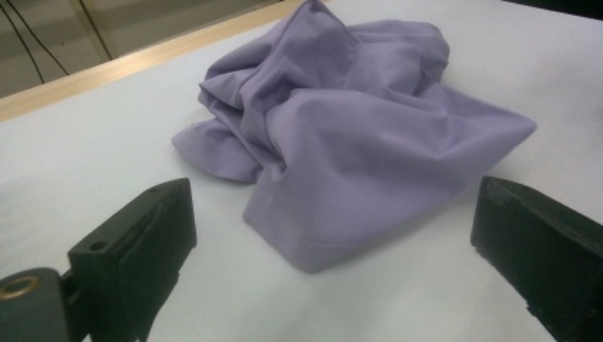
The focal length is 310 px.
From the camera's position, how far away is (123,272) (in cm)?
6.1

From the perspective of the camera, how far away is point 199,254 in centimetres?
18.6

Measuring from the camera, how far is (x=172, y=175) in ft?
0.757

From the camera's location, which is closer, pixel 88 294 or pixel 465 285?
pixel 88 294

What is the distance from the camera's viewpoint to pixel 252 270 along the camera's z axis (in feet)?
0.585

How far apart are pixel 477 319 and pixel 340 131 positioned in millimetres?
120

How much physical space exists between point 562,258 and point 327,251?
0.115 m

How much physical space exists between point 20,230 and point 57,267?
0.047 meters

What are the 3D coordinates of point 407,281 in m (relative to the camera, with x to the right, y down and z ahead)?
(0.059, 0.061, 0.171)

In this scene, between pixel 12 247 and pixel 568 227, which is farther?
pixel 12 247

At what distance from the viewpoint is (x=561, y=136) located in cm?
24.9

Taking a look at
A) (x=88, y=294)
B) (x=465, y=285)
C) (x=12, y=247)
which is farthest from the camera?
(x=12, y=247)

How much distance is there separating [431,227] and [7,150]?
0.336 metres

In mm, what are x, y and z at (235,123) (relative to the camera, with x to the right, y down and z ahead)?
(-47, -34, 221)

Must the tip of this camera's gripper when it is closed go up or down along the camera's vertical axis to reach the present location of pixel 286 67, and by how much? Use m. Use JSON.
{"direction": "up", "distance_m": 0.075}

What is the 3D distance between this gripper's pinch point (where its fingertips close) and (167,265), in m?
0.059

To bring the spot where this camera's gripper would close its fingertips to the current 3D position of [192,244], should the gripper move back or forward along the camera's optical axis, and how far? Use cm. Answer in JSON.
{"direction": "back", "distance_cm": 2.1}

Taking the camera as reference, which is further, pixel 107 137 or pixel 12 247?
pixel 107 137

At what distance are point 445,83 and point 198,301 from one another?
0.946 feet

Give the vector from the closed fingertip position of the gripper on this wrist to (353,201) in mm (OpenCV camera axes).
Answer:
(20, 10, 61)

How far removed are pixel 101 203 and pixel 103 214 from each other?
0.011 m

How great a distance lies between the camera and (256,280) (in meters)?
0.174

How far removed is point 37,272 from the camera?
0.060 metres

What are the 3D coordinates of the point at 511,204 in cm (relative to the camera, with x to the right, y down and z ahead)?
(5.3, 0.8, 7.8)

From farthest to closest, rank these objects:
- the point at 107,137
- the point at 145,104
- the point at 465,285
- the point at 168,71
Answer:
the point at 168,71 > the point at 145,104 > the point at 107,137 > the point at 465,285

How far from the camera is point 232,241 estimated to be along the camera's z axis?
0.629 ft

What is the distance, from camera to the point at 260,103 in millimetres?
199
